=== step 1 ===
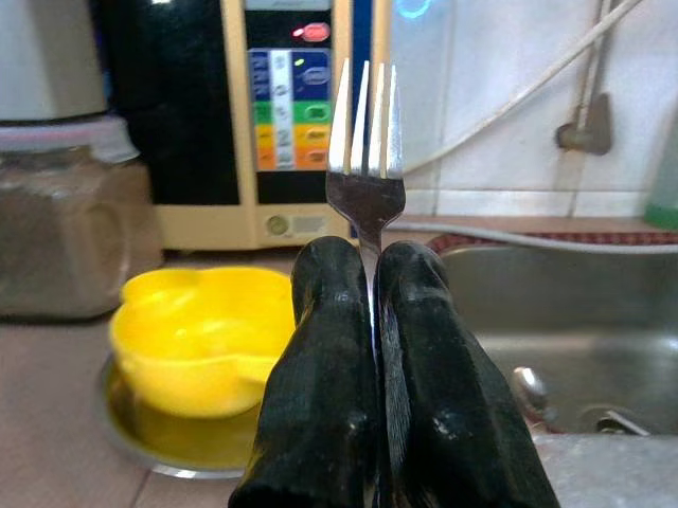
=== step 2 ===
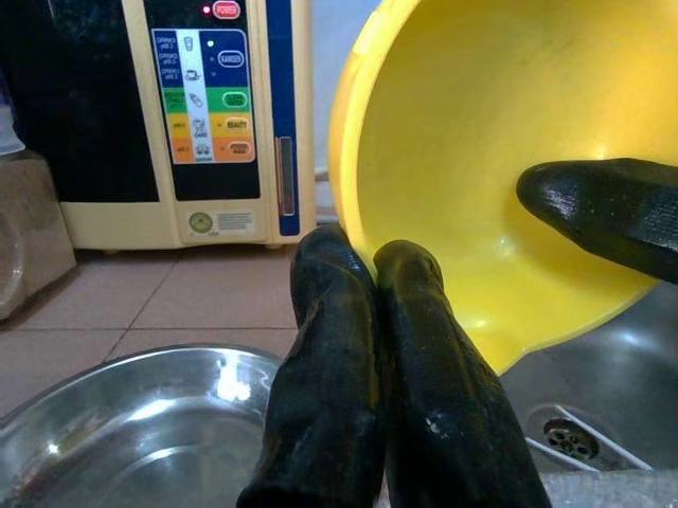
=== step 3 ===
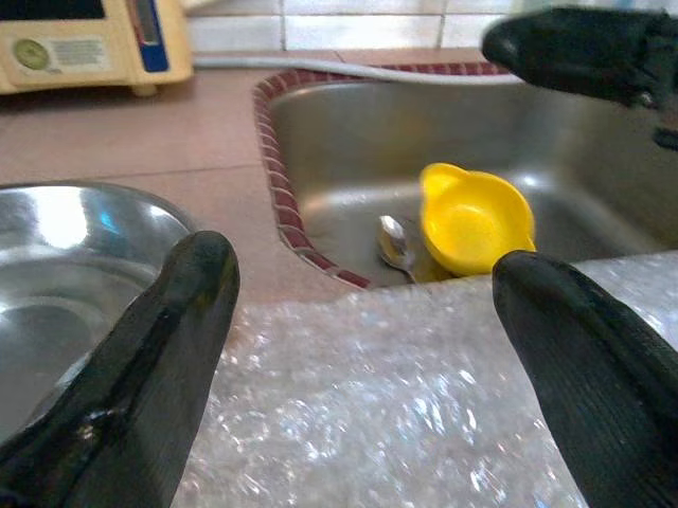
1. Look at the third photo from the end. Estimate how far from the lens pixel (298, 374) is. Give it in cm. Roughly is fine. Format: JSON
{"result_cm": 6}
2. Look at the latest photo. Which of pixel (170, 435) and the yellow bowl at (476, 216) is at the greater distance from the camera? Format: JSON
{"result": "yellow bowl at (476, 216)"}
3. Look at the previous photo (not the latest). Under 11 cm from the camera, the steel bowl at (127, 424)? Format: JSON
{"result": false}
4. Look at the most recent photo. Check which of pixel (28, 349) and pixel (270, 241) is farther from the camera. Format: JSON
{"result": "pixel (270, 241)"}
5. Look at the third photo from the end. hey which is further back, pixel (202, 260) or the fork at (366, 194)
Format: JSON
{"result": "pixel (202, 260)"}
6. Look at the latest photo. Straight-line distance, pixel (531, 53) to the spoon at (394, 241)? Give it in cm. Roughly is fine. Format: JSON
{"result_cm": 27}
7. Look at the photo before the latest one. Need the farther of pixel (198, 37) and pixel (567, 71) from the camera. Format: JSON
{"result": "pixel (198, 37)"}
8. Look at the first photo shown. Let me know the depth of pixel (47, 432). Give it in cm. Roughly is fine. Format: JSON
{"result_cm": 23}
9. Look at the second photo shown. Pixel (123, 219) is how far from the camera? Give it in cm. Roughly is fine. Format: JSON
{"result_cm": 36}
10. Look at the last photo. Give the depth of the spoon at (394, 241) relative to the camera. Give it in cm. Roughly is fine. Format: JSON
{"result_cm": 43}
